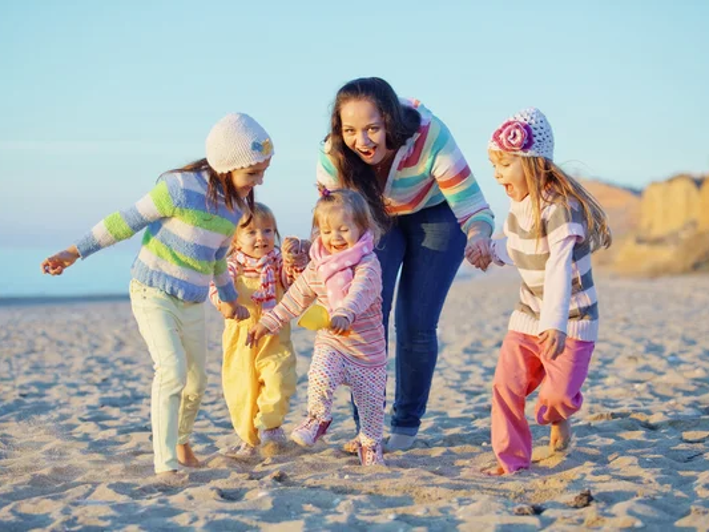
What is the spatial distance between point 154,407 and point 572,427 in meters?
2.39

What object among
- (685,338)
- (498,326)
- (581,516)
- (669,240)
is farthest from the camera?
(669,240)

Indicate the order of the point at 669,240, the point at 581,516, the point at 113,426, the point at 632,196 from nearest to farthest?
the point at 581,516 → the point at 113,426 → the point at 669,240 → the point at 632,196

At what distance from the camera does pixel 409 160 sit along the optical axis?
4.08m

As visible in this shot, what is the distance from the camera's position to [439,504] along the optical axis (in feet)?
10.0

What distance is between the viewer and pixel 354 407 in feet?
14.4

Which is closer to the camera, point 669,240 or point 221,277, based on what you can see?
point 221,277

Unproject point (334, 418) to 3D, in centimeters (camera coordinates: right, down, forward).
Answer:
(-13, 100, 537)

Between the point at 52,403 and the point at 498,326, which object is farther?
the point at 498,326

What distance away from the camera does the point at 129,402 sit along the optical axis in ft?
20.0

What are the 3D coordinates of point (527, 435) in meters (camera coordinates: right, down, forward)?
(0.80, 0.78, 3.76)

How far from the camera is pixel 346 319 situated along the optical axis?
365 cm

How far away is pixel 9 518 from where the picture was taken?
2921mm

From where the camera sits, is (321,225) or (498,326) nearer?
(321,225)

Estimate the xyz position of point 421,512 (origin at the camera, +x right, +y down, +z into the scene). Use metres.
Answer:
(0.24, 0.89, 2.94)

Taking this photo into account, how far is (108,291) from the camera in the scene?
954 inches

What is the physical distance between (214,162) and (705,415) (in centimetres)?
325

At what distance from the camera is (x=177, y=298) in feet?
12.7

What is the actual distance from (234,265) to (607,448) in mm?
2153

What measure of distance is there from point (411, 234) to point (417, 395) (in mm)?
856

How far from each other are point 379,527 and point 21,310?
1690 centimetres

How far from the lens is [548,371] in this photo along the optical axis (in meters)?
3.73

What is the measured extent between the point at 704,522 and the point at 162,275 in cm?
245
